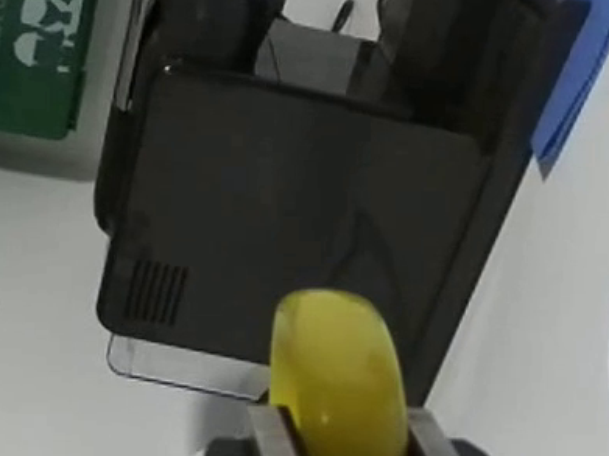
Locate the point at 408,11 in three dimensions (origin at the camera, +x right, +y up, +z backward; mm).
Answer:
(65, 141, -749)

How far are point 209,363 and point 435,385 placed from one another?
0.506 feet

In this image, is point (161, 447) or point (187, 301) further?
point (161, 447)

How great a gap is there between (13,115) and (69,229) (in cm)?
16.4

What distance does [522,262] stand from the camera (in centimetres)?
66.1

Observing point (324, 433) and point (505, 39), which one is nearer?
point (324, 433)

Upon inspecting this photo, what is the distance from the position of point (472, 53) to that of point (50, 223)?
24.91 inches

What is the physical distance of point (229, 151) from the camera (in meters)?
0.66

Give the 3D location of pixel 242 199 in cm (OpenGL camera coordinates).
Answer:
(-4.0, 1.7, -67.7)

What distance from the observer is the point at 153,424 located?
0.94m

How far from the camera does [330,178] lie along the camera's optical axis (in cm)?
68.1

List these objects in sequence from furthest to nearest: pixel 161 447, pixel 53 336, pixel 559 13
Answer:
1. pixel 53 336
2. pixel 161 447
3. pixel 559 13

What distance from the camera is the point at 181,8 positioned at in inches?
25.58

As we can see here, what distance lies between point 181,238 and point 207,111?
8.4 centimetres

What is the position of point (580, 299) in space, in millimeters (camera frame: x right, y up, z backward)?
(139, -39, -578)

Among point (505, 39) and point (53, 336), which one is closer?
point (505, 39)

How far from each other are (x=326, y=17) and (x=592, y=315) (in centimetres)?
87.2

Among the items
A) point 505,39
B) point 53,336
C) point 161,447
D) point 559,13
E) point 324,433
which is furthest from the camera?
point 53,336

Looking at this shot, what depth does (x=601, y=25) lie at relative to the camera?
63.5cm

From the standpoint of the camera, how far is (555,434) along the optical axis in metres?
0.56

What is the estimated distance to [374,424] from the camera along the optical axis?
0.510 ft

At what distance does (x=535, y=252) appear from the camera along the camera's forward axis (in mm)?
651

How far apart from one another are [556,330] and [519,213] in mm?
109
